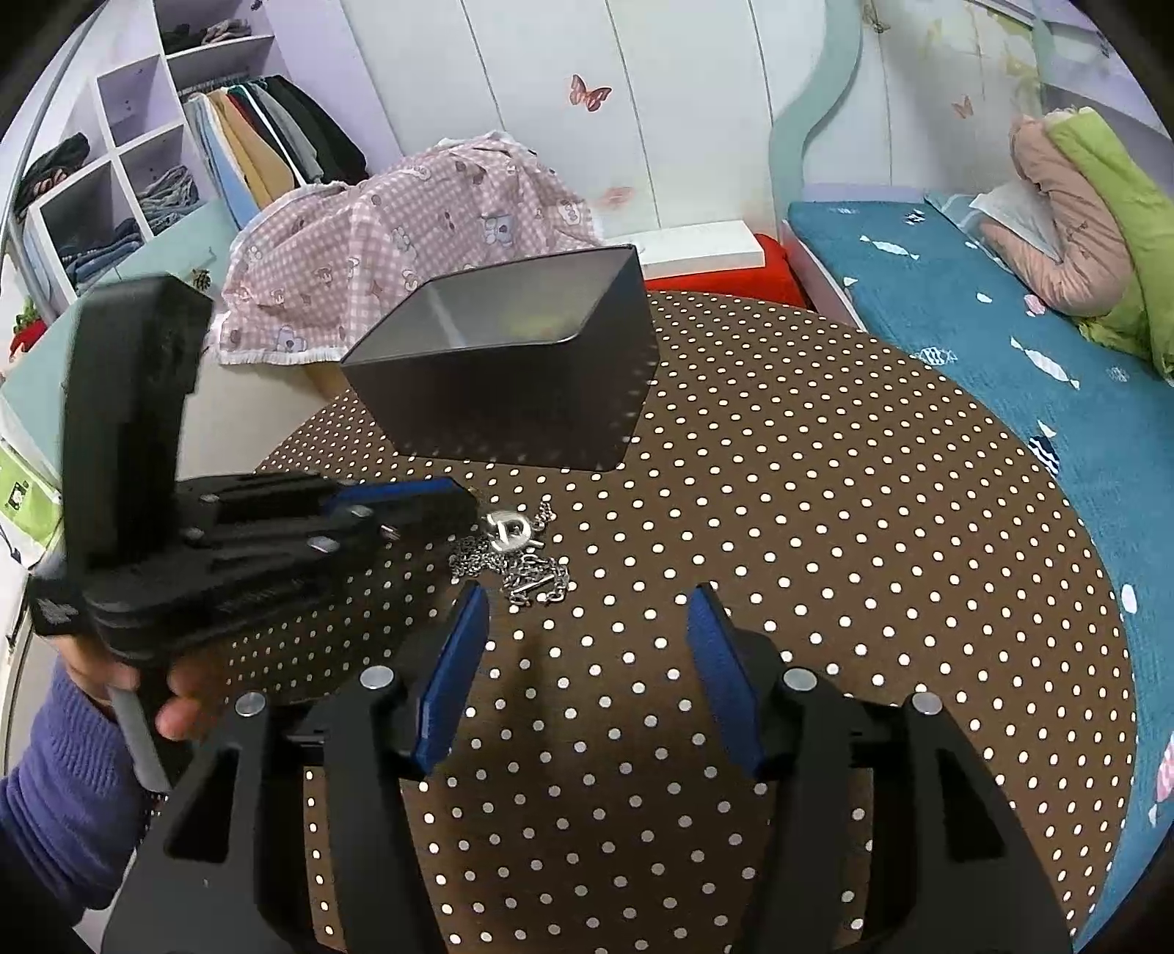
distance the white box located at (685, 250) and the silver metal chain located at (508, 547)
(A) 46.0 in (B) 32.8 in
A
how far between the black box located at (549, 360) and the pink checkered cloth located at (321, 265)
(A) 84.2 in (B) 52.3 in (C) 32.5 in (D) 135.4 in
C
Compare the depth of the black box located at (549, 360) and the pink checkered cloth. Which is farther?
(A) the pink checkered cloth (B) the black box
A
